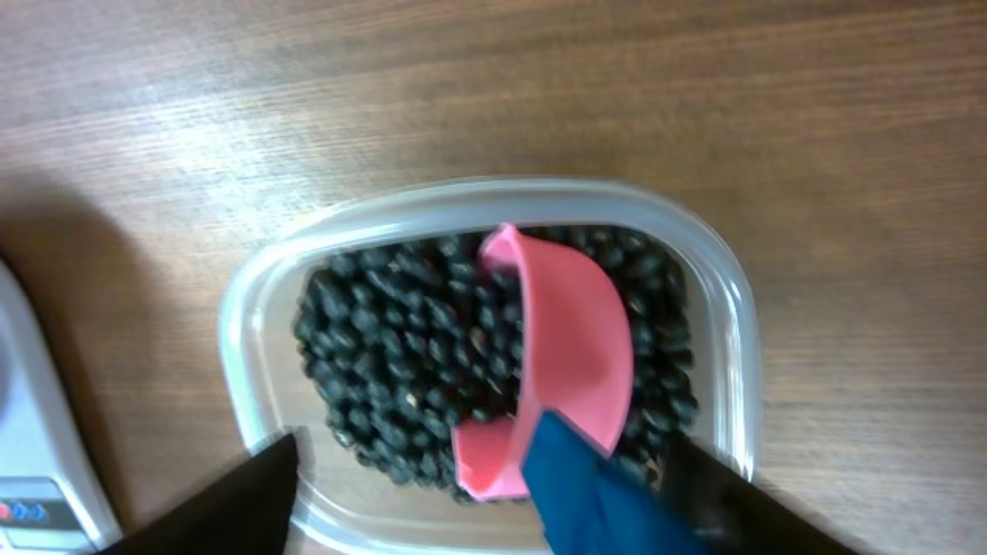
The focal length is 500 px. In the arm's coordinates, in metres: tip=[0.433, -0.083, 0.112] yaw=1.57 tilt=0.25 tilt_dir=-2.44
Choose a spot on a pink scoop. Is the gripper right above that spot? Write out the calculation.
Pink scoop: pixel (577, 372)
Going straight down, the gripper lands at: (521, 343)
Gap right in the picture ≈ 0.017 m
Gap up in the picture ≈ 0.000 m
Picture right, in the arm's axes = (cos(yaw), sin(yaw)) = (cos(1.57), sin(1.57)) = (0.001, 1.000)
Picture up, in the arm's axes = (-sin(yaw), cos(yaw)) = (-1.000, 0.001)
Move = gap right * picture right + gap up * picture up = 0.017 * (0.001, 1.000) + 0.000 * (-1.000, 0.001) = (0.000, 0.017) m
Target = tip + move = (0.433, -0.083) + (0.000, 0.017) = (0.433, -0.066) m
Distance to move = sqrt(0.000^2 + 0.017^2) = 0.017 m
Lined up (within 0.02 m)? 0.017 < 0.02, so yes
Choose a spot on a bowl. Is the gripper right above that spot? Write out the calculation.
Bowl: pixel (367, 517)
Going straight down, the gripper lands at: (521, 343)
Gap right in the picture ≈ -0.053 m
Gap up in the picture ≈ -0.067 m
Picture right, in the arm's axes = (cos(yaw), sin(yaw)) = (cos(1.57), sin(1.57)) = (0.001, 1.000)
Picture up, in the arm's axes = (-sin(yaw), cos(yaw)) = (-1.000, 0.001)
Move = gap right * picture right + gap up * picture up = -0.053 * (0.001, 1.000) + (-0.067) * (-1.000, 0.001) = (0.067, -0.053) m
Target = tip + move = (0.433, -0.083) + (0.067, -0.053) = (0.500, -0.136) m
Distance to move = sqrt(0.067^2 + (-0.053)^2) = 0.085 m
Lined up (within 0.02 m)? 0.085 >= 0.02, so no
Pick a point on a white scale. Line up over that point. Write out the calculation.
White scale: pixel (56, 514)
Going straight down, the gripper lands at: (521, 343)
Gap right in the picture ≈ -0.266 m
Gap up in the picture ≈ -0.141 m
Picture right, in the arm's axes = (cos(yaw), sin(yaw)) = (cos(1.57), sin(1.57)) = (0.001, 1.000)
Picture up, in the arm's axes = (-sin(yaw), cos(yaw)) = (-1.000, 0.001)
Move = gap right * picture right + gap up * picture up = -0.266 * (0.001, 1.000) + (-0.141) * (-1.000, 0.001) = (0.141, -0.266) m
Target = tip + move = (0.433, -0.083) + (0.141, -0.266) = (0.574, -0.349) m
Distance to move = sqrt(0.141^2 + (-0.266)^2) = 0.301 m
Already lined up (within 0.02 m)? 0.301 >= 0.02, so no
